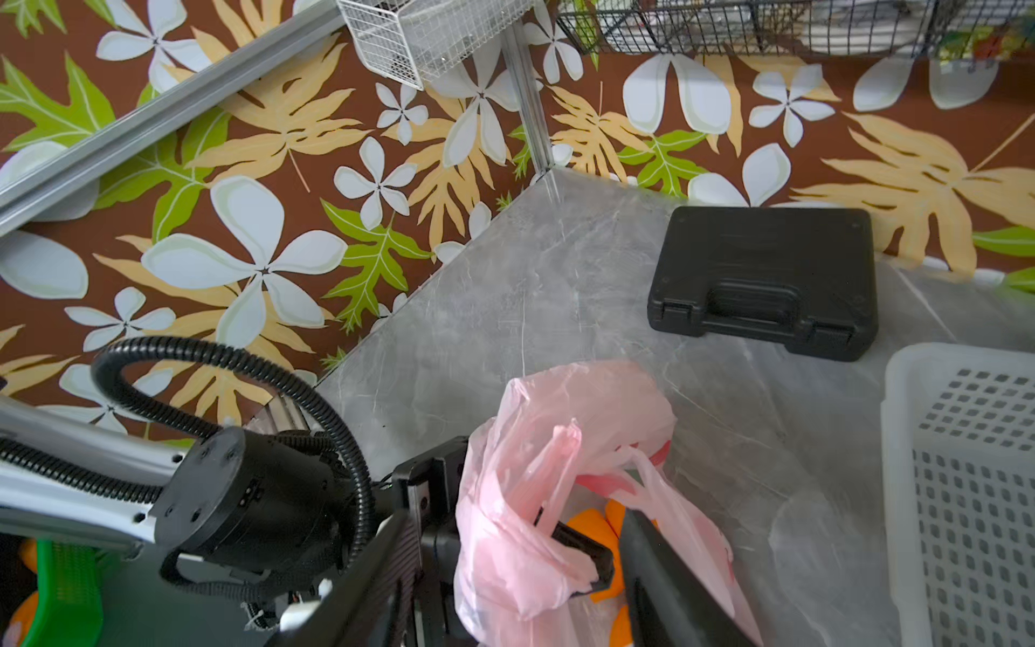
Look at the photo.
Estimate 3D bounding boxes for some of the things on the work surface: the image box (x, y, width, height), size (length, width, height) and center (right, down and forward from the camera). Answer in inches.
- black plastic case: [648, 207, 230, 154], [8.8, 7.1, 2.7], [12.2, -2.0, 19.0] in

